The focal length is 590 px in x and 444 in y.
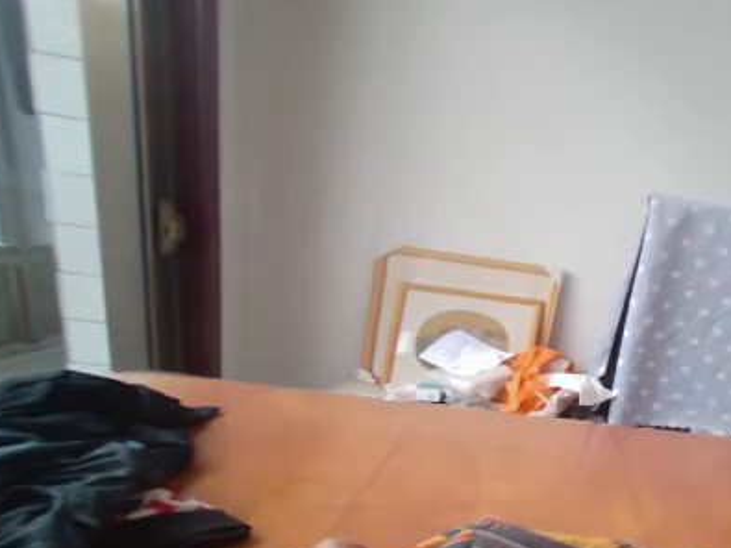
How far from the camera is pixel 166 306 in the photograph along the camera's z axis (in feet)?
5.094

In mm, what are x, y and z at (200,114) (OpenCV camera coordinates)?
(-280, -391, 1504)

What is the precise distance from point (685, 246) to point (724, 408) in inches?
22.30

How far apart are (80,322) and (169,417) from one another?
1040 mm

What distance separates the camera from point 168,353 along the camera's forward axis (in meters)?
1.608

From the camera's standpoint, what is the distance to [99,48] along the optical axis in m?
1.452

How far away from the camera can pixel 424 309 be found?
169.5cm

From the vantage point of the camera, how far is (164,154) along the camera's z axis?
4.841 feet

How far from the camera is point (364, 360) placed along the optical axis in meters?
1.795

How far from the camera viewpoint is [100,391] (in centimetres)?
72.5

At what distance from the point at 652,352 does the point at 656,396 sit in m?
0.159

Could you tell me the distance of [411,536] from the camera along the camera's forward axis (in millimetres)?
516

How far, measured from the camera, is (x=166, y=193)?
4.895ft

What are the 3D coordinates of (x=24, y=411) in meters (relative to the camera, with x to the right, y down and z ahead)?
(-0.285, 0.172, 0.652)

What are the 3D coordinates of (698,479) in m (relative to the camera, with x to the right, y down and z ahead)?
(0.403, 0.337, 0.628)
